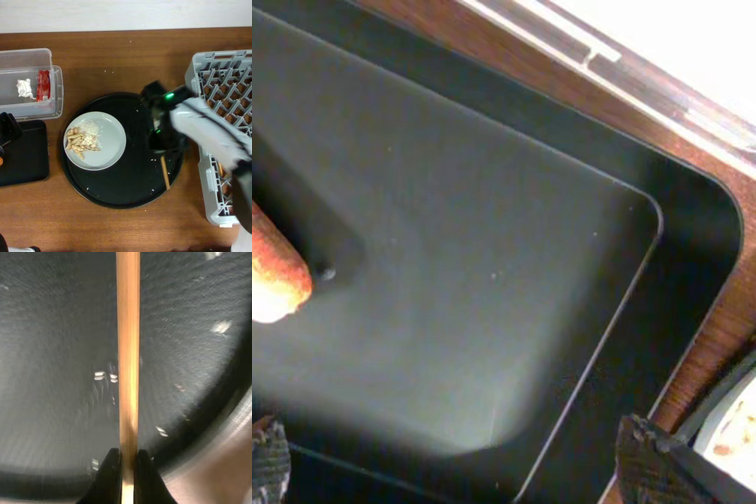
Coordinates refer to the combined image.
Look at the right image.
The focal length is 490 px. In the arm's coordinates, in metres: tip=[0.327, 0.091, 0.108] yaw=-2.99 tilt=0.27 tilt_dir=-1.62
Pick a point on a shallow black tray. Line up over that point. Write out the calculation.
Shallow black tray: pixel (424, 299)
Where the gripper would land: (441, 296)
Offset right in the image ≈ -0.007 m
Offset up in the image ≈ -0.002 m
Image right, in the arm's axes = (cos(yaw), sin(yaw)) = (cos(-2.99), sin(-2.99)) = (-0.989, -0.151)
Image up, in the arm's axes = (-sin(yaw), cos(yaw)) = (0.151, -0.989)
Move = offset right × image right + offset up × image up = -0.007 × (-0.989, -0.151) + (-0.002) × (0.151, -0.989) = (0.007, 0.003) m
New position = tip + move = (0.327, 0.091) + (0.007, 0.003) = (0.334, 0.094) m
Length of the move = √(0.007² + 0.003²) = 0.008 m
Lined up to begin with (within 0.02 m)? 0.008 < 0.02, so yes
